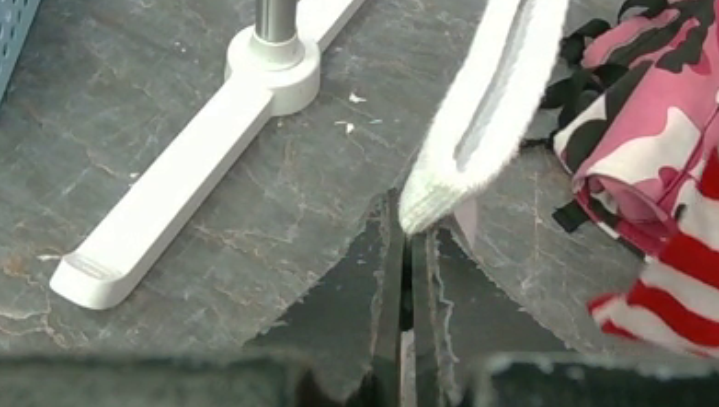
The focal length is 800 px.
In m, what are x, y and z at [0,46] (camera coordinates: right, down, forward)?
(-0.207, -0.092, 0.470)

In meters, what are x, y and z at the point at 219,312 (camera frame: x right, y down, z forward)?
(-0.069, 0.054, 0.415)

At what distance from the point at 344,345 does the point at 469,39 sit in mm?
488

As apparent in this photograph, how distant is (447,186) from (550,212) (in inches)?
14.11

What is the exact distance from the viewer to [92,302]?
0.392 metres

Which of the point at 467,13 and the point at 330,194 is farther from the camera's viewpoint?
the point at 467,13

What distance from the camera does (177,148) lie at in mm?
447

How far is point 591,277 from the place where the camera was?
0.438m

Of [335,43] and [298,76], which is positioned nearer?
[298,76]

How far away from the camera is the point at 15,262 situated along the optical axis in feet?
1.394

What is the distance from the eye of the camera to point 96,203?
448 millimetres

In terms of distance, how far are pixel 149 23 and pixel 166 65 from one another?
0.144 feet

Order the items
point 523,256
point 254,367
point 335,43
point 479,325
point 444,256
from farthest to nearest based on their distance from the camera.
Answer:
1. point 335,43
2. point 523,256
3. point 444,256
4. point 479,325
5. point 254,367

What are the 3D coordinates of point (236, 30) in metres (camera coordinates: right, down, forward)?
(-0.082, -0.117, 0.535)

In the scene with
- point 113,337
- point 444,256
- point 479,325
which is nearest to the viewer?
point 479,325

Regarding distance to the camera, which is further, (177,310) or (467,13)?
(467,13)

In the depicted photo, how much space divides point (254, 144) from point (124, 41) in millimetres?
124

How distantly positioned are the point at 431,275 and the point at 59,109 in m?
0.432

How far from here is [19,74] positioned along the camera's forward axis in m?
0.500

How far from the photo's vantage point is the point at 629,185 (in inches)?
16.37

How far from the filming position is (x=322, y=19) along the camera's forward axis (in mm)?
519

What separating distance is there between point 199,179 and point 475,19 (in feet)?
0.785

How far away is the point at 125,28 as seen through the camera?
53.0 cm
